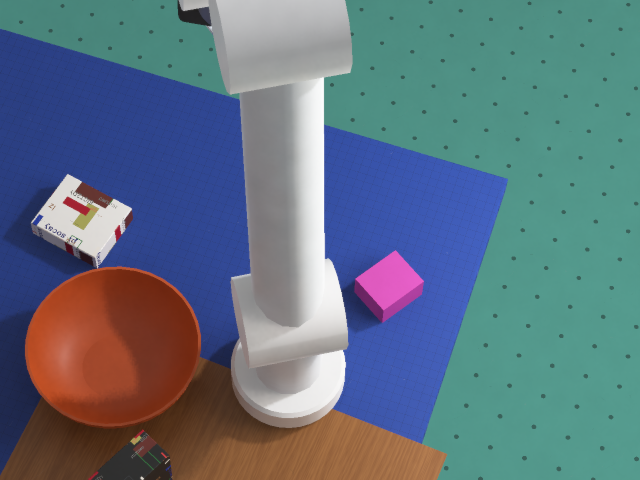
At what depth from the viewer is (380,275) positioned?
6.781ft

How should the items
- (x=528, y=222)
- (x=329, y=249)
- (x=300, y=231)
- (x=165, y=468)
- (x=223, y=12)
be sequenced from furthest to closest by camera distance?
(x=528, y=222) > (x=329, y=249) > (x=165, y=468) > (x=300, y=231) > (x=223, y=12)

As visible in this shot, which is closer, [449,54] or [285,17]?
[285,17]

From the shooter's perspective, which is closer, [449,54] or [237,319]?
[237,319]

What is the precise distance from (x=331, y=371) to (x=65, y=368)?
28.5 cm

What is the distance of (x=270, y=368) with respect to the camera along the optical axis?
1.95 m

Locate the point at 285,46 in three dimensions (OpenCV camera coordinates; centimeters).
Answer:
(-2.7, -15.3, 150.4)

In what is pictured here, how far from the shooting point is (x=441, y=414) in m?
3.00

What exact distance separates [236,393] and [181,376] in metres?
0.06

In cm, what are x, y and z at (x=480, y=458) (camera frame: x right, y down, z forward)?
(25.0, 34.0, 296.4)

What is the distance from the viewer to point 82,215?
2100 millimetres

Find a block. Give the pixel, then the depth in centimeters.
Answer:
[388,286], 206.1 centimeters

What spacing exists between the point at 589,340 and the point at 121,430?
123.4cm

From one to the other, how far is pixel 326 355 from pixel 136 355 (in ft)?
0.68

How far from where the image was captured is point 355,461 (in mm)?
1999

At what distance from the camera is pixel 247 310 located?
1855mm

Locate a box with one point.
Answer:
(82, 221)

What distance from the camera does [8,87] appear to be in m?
2.21

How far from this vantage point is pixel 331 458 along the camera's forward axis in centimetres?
200.0
